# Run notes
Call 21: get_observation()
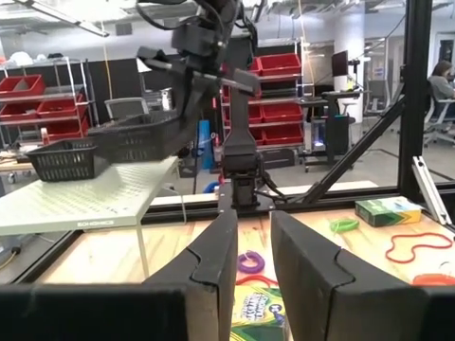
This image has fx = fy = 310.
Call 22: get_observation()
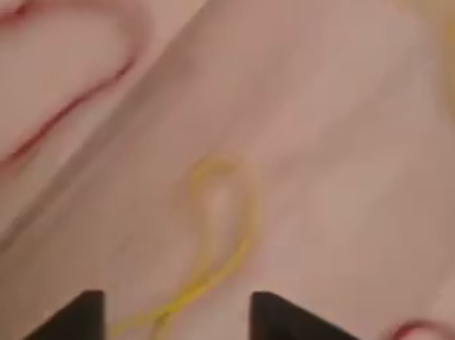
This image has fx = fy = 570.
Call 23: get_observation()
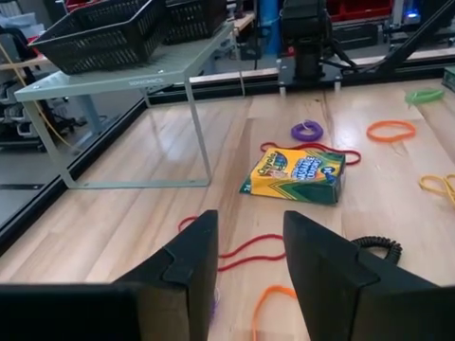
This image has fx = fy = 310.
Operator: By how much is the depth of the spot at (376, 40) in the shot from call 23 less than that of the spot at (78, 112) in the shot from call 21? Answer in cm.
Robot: 69
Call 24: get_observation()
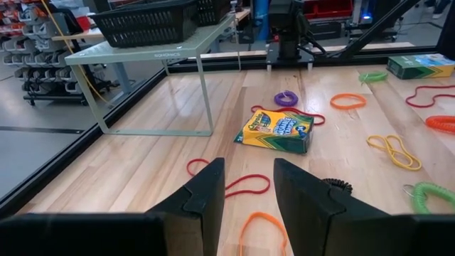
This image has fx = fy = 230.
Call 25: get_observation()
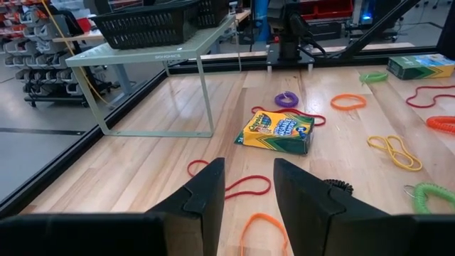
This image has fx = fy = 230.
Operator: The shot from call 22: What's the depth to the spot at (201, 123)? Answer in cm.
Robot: 20
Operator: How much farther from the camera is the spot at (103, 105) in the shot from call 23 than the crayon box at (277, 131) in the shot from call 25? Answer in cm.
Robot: 270
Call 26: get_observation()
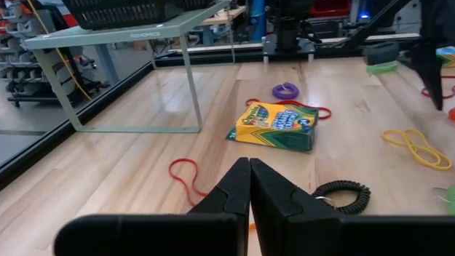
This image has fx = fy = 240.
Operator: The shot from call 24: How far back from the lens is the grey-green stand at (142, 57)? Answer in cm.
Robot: 34
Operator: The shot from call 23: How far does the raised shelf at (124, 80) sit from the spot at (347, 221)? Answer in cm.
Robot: 28
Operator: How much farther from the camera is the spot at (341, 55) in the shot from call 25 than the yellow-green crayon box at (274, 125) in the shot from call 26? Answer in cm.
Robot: 29
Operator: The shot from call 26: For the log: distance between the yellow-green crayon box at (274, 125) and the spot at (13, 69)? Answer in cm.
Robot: 318
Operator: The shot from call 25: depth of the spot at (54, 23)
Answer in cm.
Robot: 208
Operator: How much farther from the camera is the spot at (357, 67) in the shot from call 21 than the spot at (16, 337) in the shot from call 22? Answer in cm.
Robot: 368
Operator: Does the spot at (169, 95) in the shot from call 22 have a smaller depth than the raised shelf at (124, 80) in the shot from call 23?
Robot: yes
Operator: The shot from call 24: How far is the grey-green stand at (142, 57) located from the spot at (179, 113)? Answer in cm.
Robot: 17
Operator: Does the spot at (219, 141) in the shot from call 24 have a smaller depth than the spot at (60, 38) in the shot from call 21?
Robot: yes
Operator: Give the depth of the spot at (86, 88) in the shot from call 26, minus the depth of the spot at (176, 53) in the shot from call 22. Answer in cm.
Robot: 239
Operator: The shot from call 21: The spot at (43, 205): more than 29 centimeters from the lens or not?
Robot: yes
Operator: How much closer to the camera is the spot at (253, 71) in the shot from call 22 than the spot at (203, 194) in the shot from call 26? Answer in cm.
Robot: 5
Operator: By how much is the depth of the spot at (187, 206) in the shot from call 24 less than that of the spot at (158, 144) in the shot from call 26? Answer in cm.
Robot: 28
